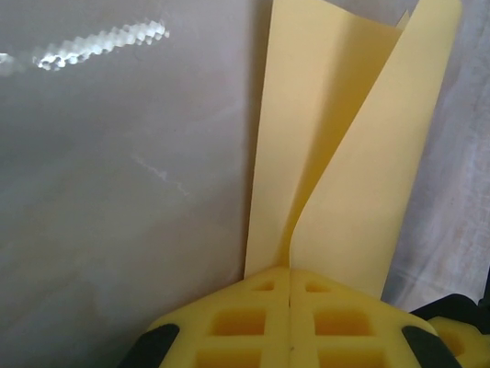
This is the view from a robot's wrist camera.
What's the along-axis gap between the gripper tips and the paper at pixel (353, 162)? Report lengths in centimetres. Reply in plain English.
The approach-axis offset between the TCP and the paper at pixel (353, 162) is 1.8 cm.
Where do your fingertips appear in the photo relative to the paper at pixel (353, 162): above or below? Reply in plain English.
In the photo, the fingertips are below the paper at pixel (353, 162).
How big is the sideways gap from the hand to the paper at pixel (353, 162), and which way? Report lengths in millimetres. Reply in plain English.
The horizontal offset in the image from the tool tip to the paper at pixel (353, 162) is 17 mm to the right.
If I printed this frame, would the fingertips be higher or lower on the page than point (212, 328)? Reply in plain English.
In the frame, the fingertips appear higher than point (212, 328).
